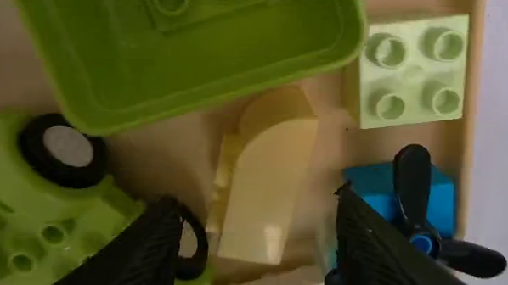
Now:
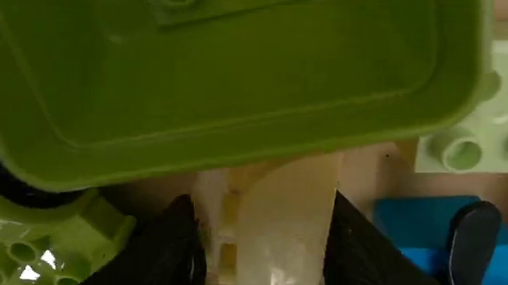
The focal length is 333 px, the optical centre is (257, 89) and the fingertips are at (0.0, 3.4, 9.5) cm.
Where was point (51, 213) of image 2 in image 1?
[79, 193]
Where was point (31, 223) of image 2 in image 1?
[64, 200]
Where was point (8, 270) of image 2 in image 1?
[38, 254]
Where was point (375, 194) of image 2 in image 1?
[341, 163]
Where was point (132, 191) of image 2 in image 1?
[138, 181]
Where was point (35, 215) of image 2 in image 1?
[68, 194]
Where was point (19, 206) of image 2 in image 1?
[57, 185]
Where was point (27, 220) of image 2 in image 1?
[62, 198]
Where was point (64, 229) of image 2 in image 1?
[87, 211]
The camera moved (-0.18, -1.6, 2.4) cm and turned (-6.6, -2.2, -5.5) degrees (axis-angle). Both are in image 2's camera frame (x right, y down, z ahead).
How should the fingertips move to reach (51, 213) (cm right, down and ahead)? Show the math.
Same point in image 1: (79, 193)
Lens distortion: small
Without the rotation = (79, 193) rotated by (6.6, 2.2, 5.5) degrees = (92, 135)
Parallax in y = 135 − 213 = -78 px
Pixels from centre = 135 − 89 = 46 px
Depth = (focal length × move down − pixels from centre × move ahead) / parallax = (333 × (-1.6) − 46 × 2.4) / (-78) = (-532.8 − 110.4) / (-78) = -643.2 / (-78) = 8.2 cm
Right of the camera = (x − centre x) × depth / focal length = (51 − 257) × 8.2 / 333 = -5.1 cm
Down from the camera = (y − centre y) × depth / focal length = (213 − 89) × 8.2 / 333 = 3.1 cm
Offset = (right, down, depth) − fingertips = (-5.1, 3.1, 8.2) − (0.0, 3.4, 9.5) = (-5.1, -0.3, -1.3) cm
Between the fingers? no
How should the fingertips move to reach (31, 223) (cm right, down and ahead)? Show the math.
Same point in image 1: (64, 200)
Lens distortion: small
Without the rotation = (64, 200) rotated by (6.6, 2.2, 5.5) degrees = (78, 140)
Parallax in y = 140 − 223 = -83 px
Pixels from centre = 140 − 89 = 51 px
Depth = (focal length × move down − pixels from centre × move ahead) / parallax = (333 × (-1.6) − 51 × 2.4) / (-83) = (-532.8 − 122.4) / (-83) = -655.2 / (-83) = 7.9 cm
Right of the camera = (x − centre x) × depth / focal length = (31 − 257) × 7.9 / 333 = -5.4 cm
Down from the camera = (y − centre y) × depth / focal length = (223 − 89) × 7.9 / 333 = 3.2 cm
Offset = (right, down, depth) − fingertips = (-5.4, 3.2, 7.9) − (0.0, 3.4, 9.5) = (-5.4, -0.2, -1.6) cm
Between the fingers? no
